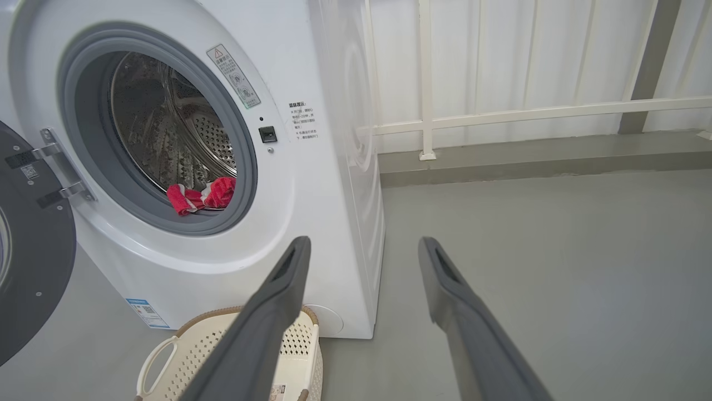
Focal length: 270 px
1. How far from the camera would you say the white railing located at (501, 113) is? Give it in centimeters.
Roughly 117.1 cm
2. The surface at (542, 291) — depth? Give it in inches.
Roughly 25.4 in
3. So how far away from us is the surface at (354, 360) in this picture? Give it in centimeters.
Roughly 57.9 cm
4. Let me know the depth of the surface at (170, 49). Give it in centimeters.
Roughly 33.8 cm
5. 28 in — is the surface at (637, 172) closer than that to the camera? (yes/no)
No
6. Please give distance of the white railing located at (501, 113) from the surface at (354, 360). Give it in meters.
Roughly 1.159 m
